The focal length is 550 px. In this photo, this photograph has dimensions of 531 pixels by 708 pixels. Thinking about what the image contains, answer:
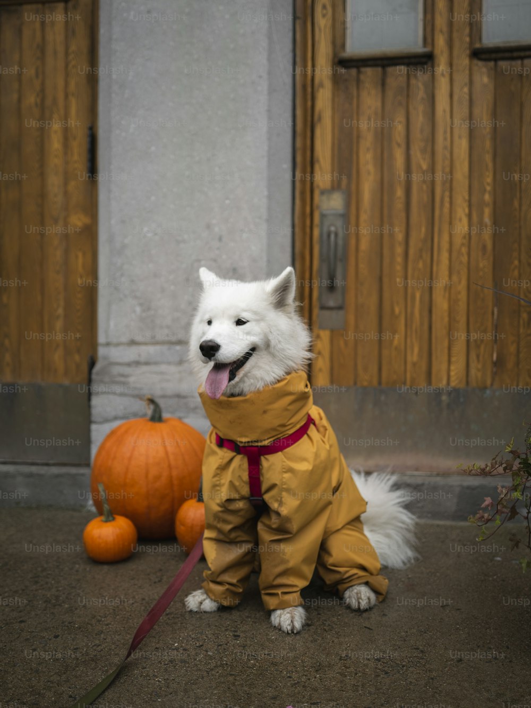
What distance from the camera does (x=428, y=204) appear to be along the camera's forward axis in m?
3.88

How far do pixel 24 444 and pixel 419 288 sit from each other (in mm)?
3224

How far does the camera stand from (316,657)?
2.11m

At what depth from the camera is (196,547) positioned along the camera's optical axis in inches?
101

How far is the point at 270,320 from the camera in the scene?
2459 millimetres

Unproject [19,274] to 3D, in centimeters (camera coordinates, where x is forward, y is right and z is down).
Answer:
(430, -193, -63)

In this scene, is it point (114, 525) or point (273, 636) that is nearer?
point (273, 636)

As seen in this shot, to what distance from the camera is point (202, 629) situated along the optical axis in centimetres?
233

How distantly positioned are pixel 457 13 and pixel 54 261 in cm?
342

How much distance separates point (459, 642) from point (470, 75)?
354cm

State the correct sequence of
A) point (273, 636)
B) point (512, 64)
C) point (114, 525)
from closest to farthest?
point (273, 636)
point (114, 525)
point (512, 64)

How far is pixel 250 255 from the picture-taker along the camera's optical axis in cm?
384

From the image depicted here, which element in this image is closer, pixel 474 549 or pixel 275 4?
pixel 474 549

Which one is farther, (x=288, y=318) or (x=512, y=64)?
(x=512, y=64)

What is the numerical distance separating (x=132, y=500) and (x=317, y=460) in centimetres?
141

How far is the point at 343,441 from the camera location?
393 cm

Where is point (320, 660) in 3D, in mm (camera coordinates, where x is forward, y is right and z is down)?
(2082, 209, 1169)

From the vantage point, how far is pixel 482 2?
3742 millimetres

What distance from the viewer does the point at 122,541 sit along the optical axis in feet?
9.86

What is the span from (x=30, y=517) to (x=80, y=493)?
0.37 m

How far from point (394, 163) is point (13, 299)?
10.1 feet

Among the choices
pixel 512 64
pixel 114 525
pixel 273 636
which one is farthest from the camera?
pixel 512 64

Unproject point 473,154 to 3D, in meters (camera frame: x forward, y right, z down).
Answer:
(3.83, 1.46, -1.39)
